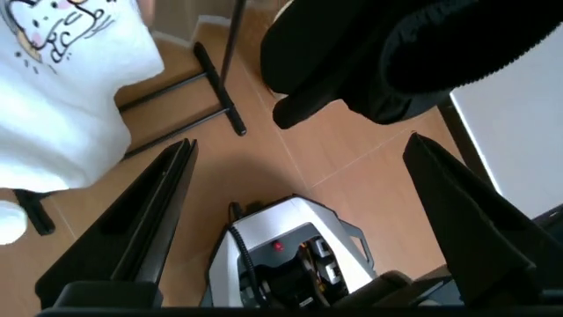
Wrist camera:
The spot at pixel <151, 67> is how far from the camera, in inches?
roughly 29.2 inches
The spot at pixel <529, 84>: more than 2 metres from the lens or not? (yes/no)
no
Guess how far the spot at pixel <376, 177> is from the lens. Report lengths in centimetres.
roughly 130.8 centimetres
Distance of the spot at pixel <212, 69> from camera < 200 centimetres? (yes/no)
yes
